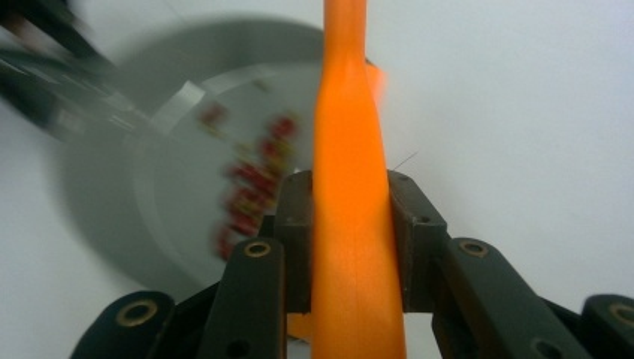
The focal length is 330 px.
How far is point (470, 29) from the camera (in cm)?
24.4
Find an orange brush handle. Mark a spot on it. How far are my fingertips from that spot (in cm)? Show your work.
Where the fingertips would meet: at (342, 198), depth ≈ 11.2 cm
Orange brush handle: at (355, 307), depth ≈ 7.4 cm
Forward = object depth − fingertip depth = 7.4 − 11.2 = -3.8 cm
Right of the fingertips ≈ 0.0 cm
Down from the fingertips ≈ 2.3 cm
Total distance = √(forward² + right² + down²) = √((-3.8)² + 0.0² + 2.3²) = 4.4 cm
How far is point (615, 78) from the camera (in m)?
0.21
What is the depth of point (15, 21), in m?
0.19
